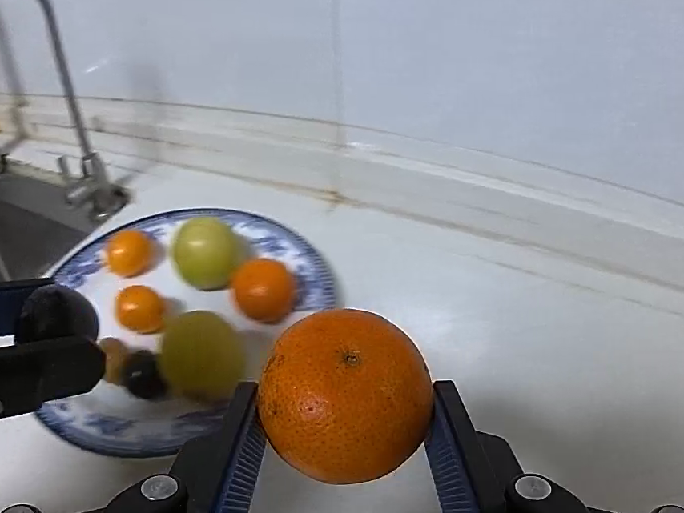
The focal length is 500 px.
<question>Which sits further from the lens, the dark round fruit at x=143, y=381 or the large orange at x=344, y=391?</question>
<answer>The dark round fruit</answer>
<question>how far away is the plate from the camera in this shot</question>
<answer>Approx. 9.6 in</answer>
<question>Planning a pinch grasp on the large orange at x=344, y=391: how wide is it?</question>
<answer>Approx. 1.6 in</answer>
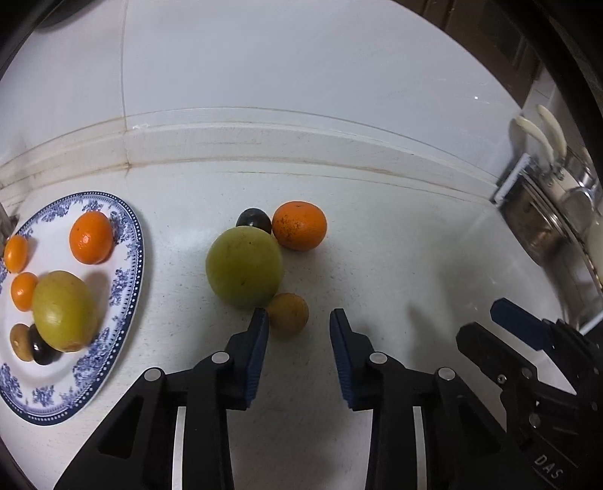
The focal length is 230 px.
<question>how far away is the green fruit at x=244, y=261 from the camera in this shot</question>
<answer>Approx. 4.8 in</answer>
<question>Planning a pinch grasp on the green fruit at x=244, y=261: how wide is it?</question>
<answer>Approx. 1.8 in</answer>
